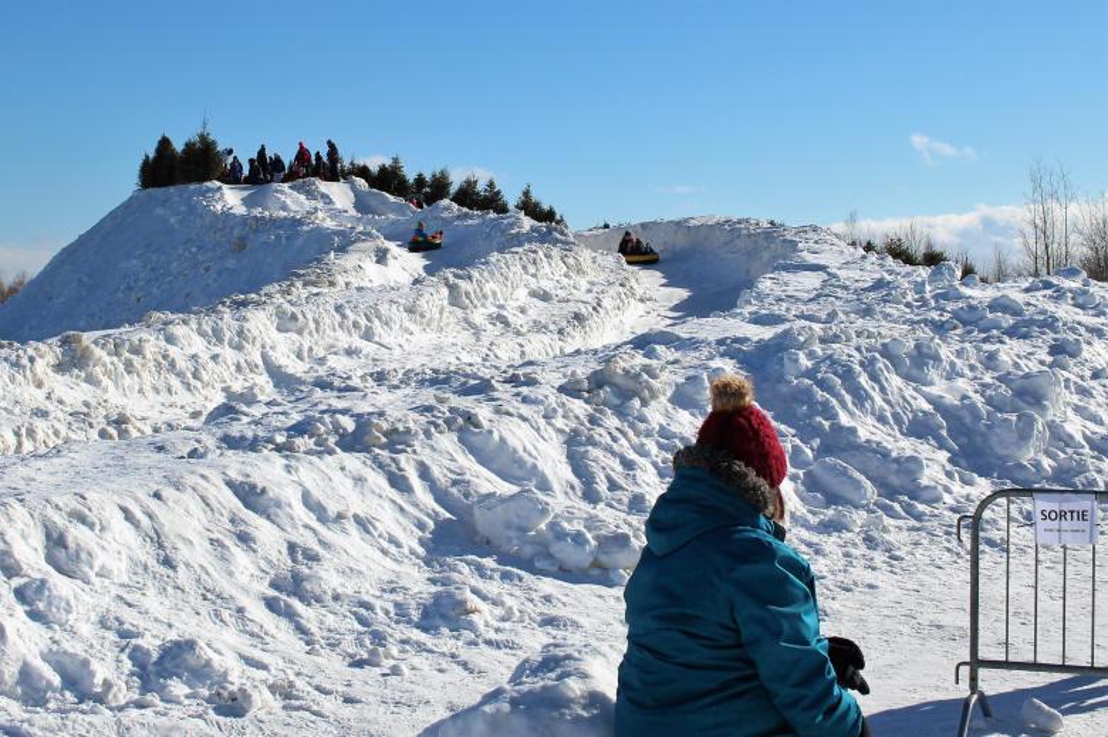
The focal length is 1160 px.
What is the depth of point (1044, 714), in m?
5.418
